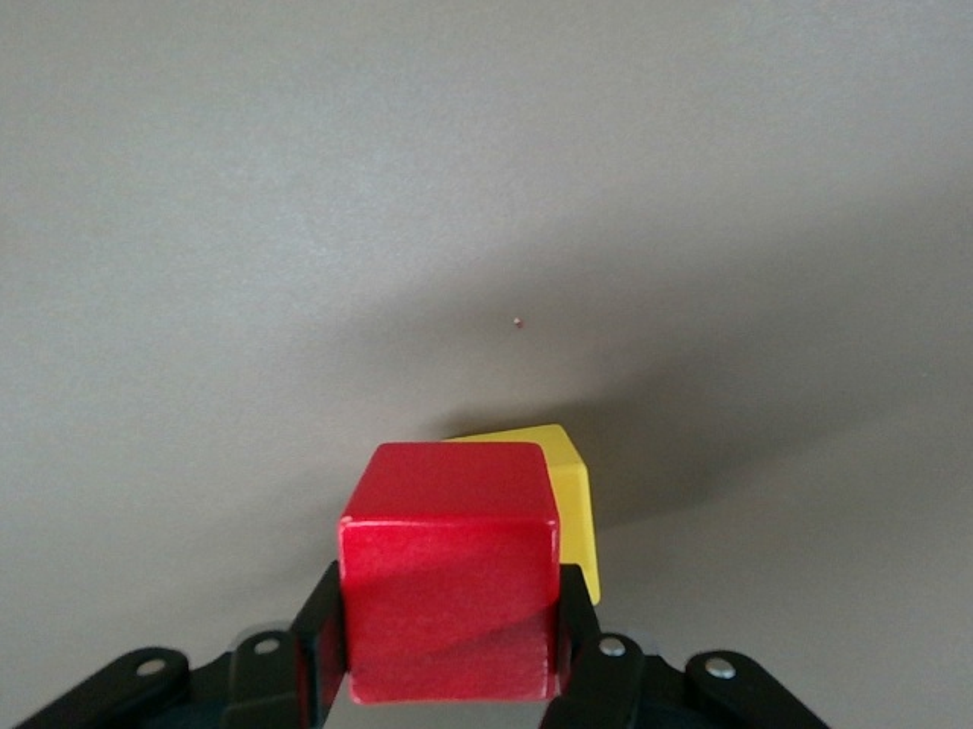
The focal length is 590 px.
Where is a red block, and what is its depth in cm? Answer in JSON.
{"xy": [447, 527], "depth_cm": 13.2}
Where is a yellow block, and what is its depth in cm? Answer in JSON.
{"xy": [566, 467], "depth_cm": 18.9}
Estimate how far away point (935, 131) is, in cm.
21.8
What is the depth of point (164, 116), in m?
0.20
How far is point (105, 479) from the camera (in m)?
0.23
